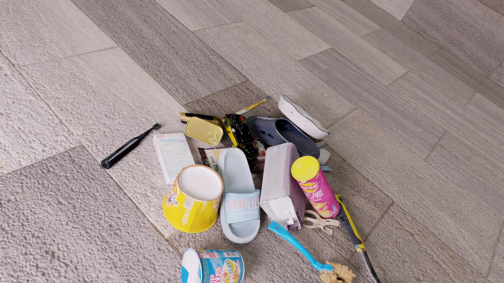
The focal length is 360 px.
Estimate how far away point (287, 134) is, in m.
1.086
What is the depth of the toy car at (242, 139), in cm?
103.3
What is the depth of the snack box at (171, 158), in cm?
96.6
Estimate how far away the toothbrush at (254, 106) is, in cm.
124.8
